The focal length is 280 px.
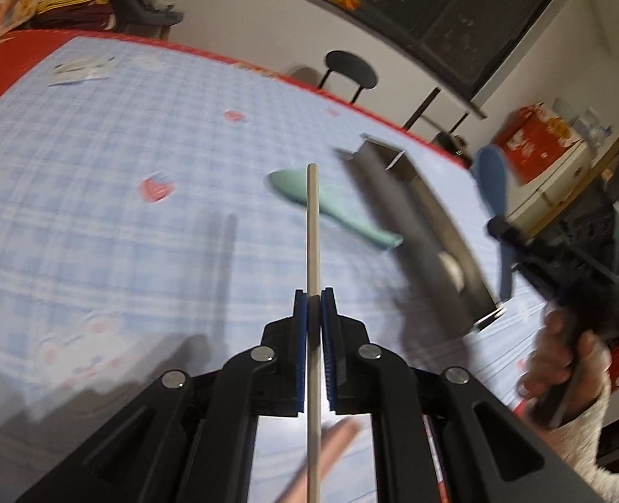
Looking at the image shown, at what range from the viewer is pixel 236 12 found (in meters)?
0.80

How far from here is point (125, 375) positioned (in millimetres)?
117

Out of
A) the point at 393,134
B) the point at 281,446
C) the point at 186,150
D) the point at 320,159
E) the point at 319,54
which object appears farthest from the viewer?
the point at 319,54

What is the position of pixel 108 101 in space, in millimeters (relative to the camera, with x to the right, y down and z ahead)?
(-215, -153, 211)

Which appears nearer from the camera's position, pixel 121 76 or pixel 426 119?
pixel 121 76

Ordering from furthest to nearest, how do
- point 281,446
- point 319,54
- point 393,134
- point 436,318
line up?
point 319,54
point 393,134
point 436,318
point 281,446

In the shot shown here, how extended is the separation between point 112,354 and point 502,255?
0.981 ft

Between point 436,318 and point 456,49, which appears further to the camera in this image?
point 456,49

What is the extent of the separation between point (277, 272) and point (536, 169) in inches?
79.64

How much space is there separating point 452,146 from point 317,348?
5.025 ft

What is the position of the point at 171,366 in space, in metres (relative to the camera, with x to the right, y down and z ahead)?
(-0.076, 0.065, 0.134)

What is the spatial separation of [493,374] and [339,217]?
27.0 centimetres

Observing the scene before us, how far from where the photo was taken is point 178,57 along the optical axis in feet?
1.08

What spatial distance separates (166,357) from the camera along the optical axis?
136 millimetres

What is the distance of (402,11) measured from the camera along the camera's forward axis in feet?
3.23

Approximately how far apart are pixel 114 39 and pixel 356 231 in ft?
1.64

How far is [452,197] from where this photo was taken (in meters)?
0.53

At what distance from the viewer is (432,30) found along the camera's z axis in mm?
1088

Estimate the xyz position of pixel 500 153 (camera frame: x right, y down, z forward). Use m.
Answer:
(0.170, -0.083, 0.197)

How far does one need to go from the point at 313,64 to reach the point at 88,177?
1.24m

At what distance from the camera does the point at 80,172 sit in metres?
0.16

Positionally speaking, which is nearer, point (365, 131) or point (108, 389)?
point (108, 389)

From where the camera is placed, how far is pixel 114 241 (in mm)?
153
